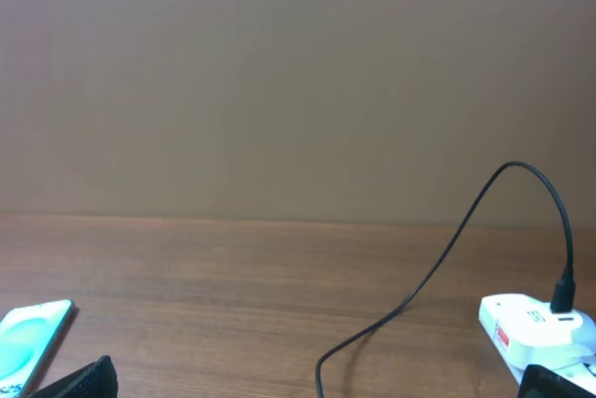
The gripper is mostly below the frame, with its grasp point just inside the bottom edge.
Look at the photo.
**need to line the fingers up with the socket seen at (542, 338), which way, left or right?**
Right, that's it.

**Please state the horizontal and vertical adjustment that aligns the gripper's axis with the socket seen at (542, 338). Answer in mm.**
Shift 163 millimetres right and 126 millimetres down.

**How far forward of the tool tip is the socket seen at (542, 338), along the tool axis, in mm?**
That'd be 173 millimetres.

